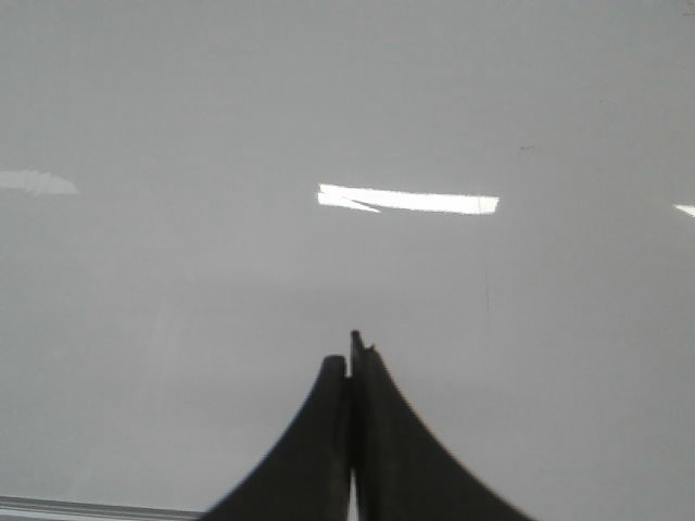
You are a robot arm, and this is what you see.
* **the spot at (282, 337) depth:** 351 mm
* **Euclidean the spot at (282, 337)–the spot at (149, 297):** 91 mm
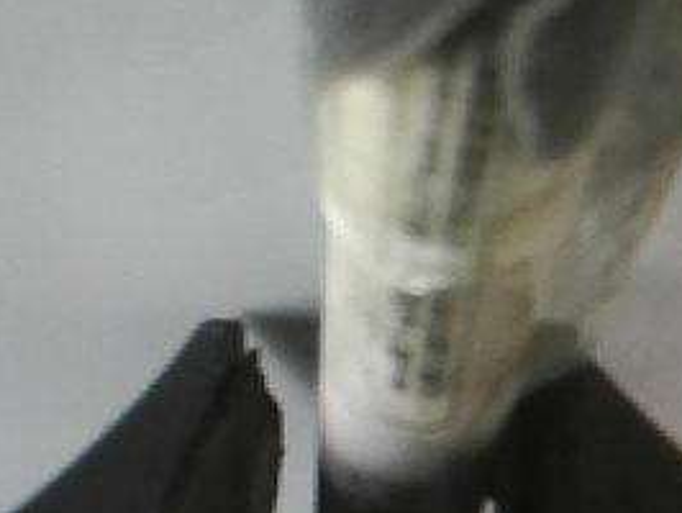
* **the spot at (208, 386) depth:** 108 mm
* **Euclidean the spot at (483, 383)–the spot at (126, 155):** 38 mm
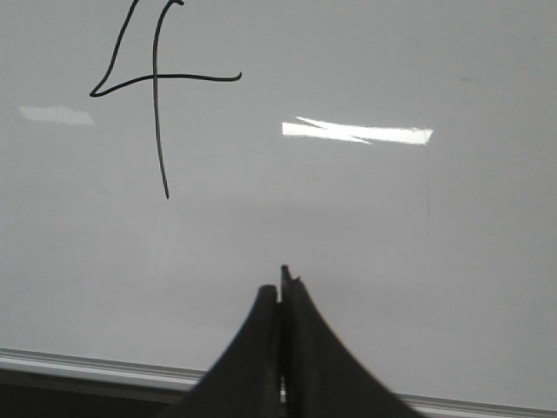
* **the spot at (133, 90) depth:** 346 mm
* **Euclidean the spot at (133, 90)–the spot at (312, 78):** 144 mm
